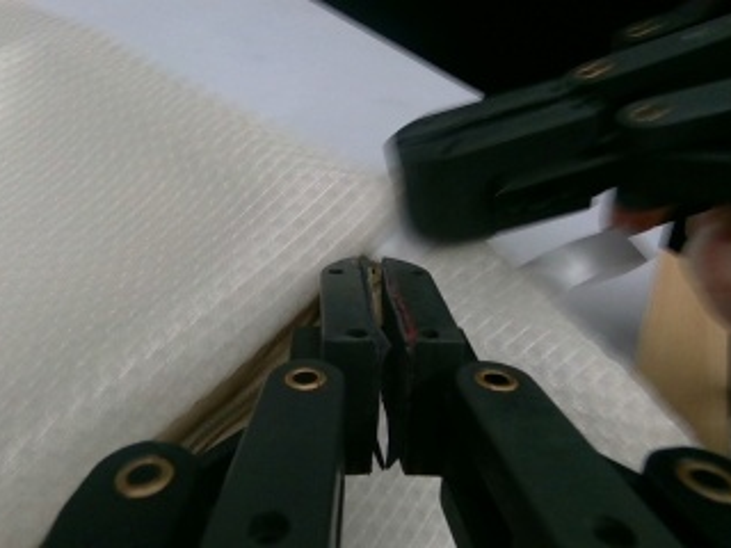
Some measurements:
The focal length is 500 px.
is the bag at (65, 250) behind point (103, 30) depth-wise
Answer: no
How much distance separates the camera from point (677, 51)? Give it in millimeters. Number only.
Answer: 122
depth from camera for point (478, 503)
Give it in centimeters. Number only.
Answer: 6.2
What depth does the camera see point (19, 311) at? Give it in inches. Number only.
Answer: 4.5
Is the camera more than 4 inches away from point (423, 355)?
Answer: no
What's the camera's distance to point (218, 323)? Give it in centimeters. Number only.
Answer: 9.7
